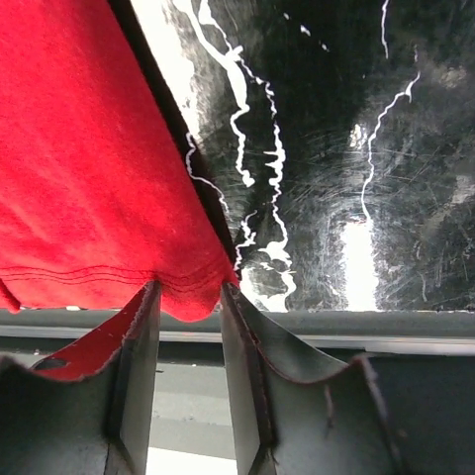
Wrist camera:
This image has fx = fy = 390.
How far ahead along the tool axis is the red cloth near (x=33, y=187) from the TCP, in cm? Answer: 2.4 cm
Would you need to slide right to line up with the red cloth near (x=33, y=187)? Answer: Nope
